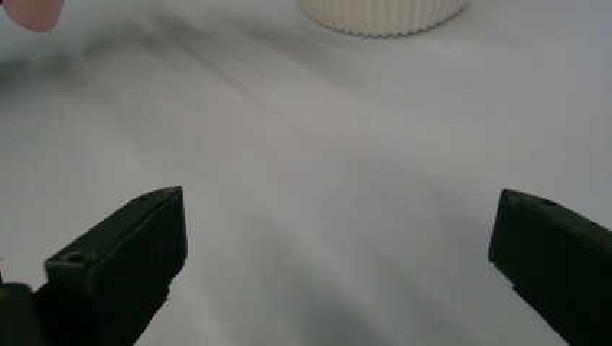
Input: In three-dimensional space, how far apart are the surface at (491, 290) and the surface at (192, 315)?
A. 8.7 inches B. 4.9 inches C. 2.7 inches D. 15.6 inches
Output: B
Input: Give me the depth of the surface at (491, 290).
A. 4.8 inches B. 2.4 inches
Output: A
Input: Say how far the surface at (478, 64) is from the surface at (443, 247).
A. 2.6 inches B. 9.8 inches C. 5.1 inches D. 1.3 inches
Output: C
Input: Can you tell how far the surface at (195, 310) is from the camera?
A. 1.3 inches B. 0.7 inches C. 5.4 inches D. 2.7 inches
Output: C
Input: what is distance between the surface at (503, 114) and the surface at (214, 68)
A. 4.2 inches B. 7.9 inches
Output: B
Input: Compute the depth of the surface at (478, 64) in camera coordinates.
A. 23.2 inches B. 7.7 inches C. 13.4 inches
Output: B
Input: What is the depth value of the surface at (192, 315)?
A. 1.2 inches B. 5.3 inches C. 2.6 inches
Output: B
